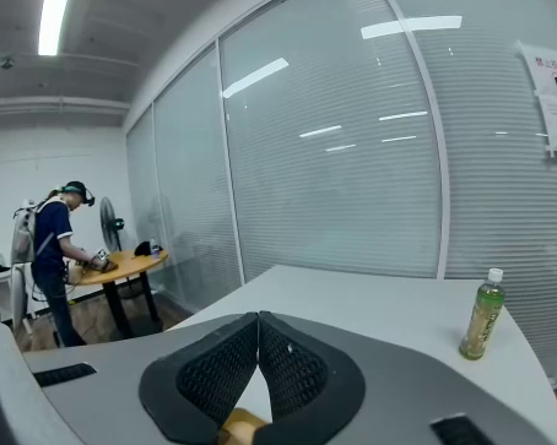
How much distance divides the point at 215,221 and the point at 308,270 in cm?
74.9

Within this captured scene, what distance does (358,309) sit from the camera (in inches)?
21.76

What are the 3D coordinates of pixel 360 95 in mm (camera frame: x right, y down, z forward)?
(364, -547, 689)

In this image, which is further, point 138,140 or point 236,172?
point 138,140

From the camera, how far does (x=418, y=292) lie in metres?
0.583

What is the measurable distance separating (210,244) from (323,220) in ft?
2.939

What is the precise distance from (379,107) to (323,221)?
561 mm

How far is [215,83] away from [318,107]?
0.808m

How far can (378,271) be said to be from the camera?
30.56 inches

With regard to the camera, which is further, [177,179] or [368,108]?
[177,179]

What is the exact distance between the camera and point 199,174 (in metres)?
1.294

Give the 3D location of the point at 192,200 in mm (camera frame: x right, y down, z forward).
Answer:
(-696, -182, 1391)

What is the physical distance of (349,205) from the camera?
80.7 centimetres

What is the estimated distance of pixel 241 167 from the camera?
107.9 cm

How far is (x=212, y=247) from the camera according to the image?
4.417 ft

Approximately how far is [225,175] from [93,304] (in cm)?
296.9

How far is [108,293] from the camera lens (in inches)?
49.70

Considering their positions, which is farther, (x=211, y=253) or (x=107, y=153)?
(x=107, y=153)

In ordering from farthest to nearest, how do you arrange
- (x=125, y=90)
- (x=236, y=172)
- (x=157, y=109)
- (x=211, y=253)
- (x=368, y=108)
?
1. (x=125, y=90)
2. (x=157, y=109)
3. (x=211, y=253)
4. (x=236, y=172)
5. (x=368, y=108)

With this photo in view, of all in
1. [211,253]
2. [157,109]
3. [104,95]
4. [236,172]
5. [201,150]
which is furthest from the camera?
[104,95]

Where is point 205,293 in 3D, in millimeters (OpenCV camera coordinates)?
(-654, 652, 1534)

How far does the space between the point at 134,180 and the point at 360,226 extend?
2698mm

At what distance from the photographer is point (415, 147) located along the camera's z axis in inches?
24.70
